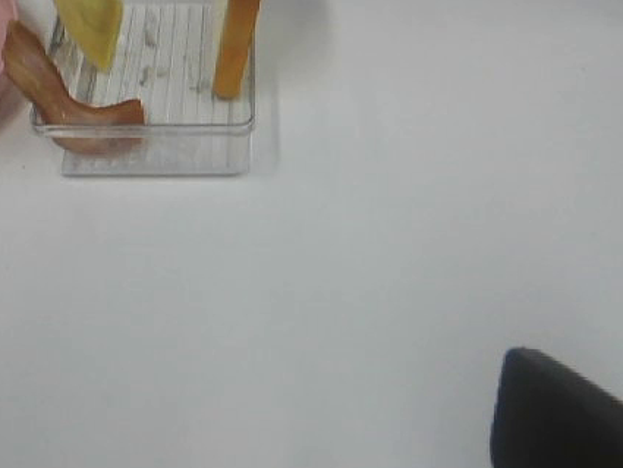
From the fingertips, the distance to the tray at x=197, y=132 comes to 312 millimetres.
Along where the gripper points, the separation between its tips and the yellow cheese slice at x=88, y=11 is 431 millimetres.
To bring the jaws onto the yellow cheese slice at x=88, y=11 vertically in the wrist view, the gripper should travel 16 millimetres up.
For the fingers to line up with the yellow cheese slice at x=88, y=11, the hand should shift 86 millimetres left.
